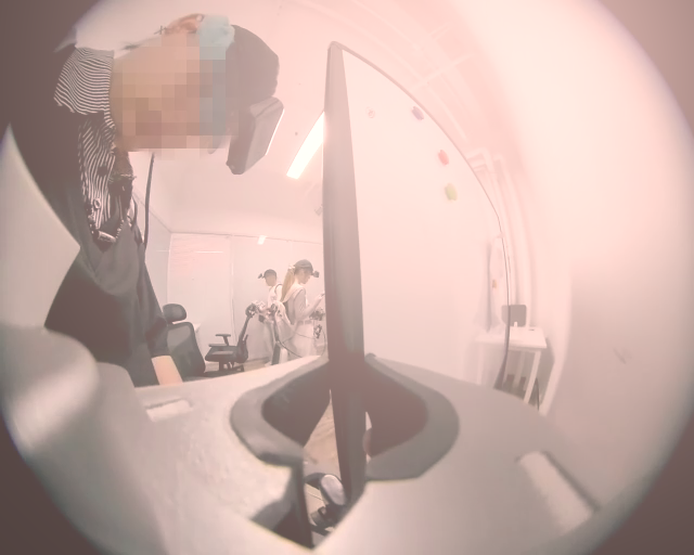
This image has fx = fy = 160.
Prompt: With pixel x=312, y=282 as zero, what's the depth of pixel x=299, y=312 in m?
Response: -2.10

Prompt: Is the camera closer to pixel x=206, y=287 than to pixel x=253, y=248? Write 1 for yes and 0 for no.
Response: 1

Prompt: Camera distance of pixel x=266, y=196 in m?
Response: 3.08

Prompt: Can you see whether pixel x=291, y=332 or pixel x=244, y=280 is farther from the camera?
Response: pixel x=244, y=280

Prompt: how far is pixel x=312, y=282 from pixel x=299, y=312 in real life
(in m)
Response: 2.14

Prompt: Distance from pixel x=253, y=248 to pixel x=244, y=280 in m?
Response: 0.64

